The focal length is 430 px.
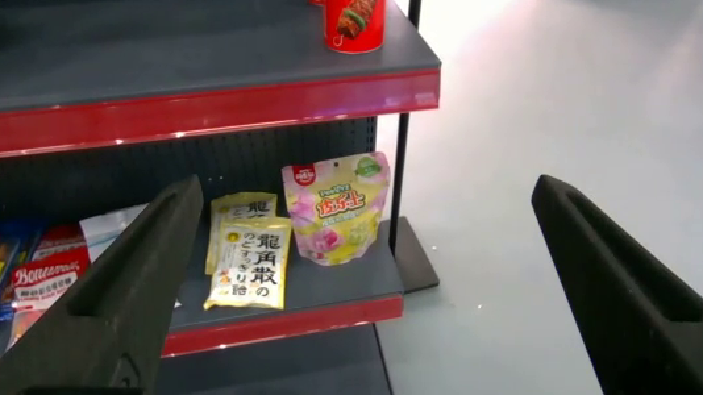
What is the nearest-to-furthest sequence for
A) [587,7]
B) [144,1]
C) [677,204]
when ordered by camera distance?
[144,1]
[677,204]
[587,7]

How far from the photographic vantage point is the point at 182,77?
0.430 m

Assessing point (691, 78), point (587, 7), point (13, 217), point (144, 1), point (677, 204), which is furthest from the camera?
point (587, 7)

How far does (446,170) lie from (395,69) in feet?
4.873

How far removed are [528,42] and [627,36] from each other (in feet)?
2.102

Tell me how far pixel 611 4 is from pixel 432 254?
262.8 cm

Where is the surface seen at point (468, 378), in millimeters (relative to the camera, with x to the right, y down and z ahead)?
(332, 519, 1250)

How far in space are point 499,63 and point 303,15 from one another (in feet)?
7.208

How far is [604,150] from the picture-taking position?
2018 millimetres

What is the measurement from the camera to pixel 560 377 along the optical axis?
126.7 centimetres

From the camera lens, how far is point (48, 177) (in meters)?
0.806

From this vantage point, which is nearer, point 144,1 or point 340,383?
point 144,1

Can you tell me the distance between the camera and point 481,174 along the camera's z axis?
1884 mm

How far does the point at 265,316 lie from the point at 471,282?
3.117 feet

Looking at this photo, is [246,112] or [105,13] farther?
[105,13]

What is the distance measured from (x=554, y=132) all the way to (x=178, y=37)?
6.458 feet

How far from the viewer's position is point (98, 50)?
1.598ft

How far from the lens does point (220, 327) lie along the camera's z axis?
28.04 inches

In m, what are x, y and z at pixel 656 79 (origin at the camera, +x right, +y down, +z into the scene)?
(1.649, -0.638, 2.445)

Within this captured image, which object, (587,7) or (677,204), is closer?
(677,204)

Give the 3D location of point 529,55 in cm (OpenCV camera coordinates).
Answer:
(102.6, -81.5, 257.2)

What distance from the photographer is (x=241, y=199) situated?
88.3 centimetres

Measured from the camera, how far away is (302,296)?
2.460 ft
